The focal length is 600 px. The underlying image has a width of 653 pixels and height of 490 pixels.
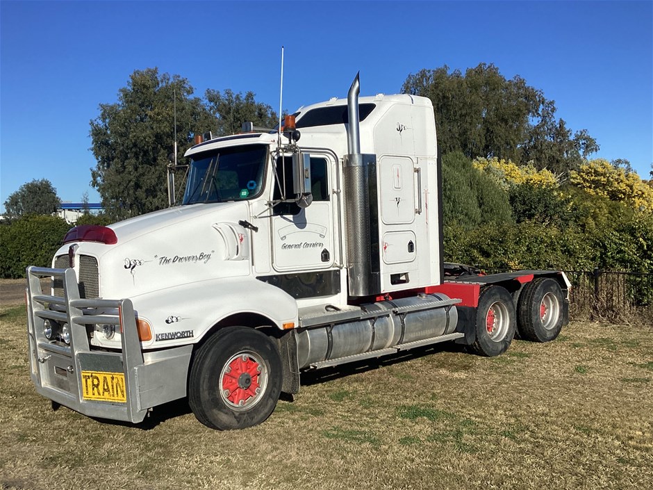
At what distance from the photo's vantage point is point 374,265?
7.16 metres

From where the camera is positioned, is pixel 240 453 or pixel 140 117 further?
pixel 140 117

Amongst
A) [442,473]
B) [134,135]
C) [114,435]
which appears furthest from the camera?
[134,135]

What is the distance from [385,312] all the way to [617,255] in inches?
254

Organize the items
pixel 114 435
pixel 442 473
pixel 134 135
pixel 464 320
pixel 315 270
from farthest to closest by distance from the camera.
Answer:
pixel 134 135 > pixel 464 320 > pixel 315 270 > pixel 114 435 > pixel 442 473

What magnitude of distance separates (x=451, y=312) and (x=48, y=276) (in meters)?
5.10

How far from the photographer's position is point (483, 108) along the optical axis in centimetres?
4034

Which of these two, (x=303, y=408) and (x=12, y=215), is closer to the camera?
(x=303, y=408)

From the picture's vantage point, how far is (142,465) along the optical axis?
499cm

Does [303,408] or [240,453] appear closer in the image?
[240,453]

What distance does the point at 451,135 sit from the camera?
3934 centimetres

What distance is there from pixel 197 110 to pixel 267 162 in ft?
88.3

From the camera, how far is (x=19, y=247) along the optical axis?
2331 cm

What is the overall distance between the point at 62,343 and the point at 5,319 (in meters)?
8.61

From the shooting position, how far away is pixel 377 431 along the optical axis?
566 centimetres

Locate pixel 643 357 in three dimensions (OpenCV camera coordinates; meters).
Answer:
(4.44, 1.57, 8.34)

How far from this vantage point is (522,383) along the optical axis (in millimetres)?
7250

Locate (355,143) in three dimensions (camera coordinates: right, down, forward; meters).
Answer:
(0.34, -1.19, 7.00)

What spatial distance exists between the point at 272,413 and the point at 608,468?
321 cm

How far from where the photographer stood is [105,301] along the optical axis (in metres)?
4.99

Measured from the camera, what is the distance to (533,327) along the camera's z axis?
366 inches

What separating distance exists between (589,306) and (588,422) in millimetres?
6187

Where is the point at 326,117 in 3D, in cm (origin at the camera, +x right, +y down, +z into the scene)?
(0, -162, 757)
